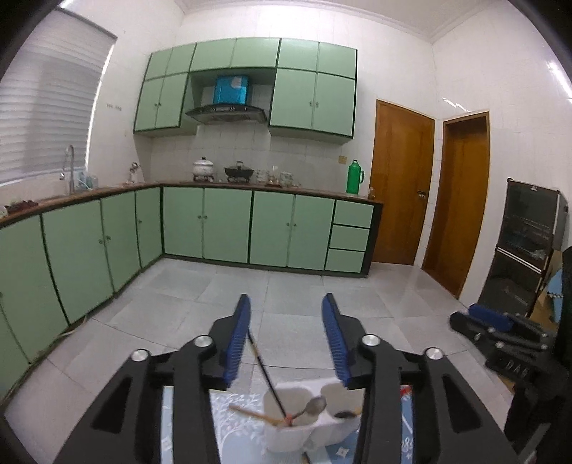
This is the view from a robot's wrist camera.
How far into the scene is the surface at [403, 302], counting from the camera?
169 centimeters
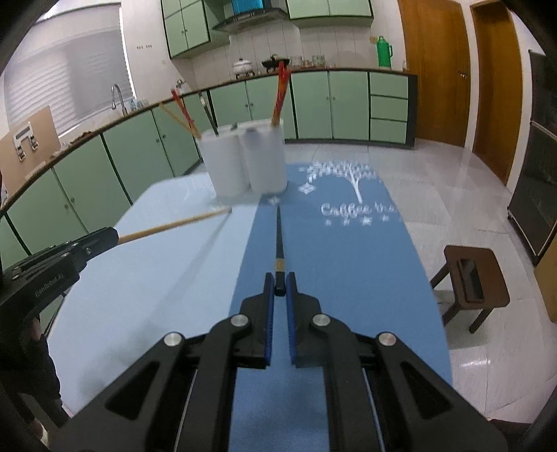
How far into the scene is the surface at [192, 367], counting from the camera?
6 centimeters
